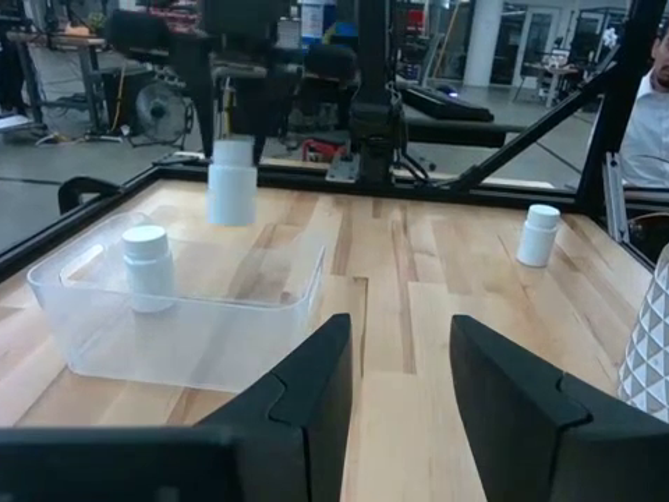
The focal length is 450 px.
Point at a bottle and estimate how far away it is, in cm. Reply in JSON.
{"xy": [145, 243], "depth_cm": 33.1}
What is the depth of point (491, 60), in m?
3.666
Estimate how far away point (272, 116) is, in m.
0.365
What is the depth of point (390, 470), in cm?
29.1
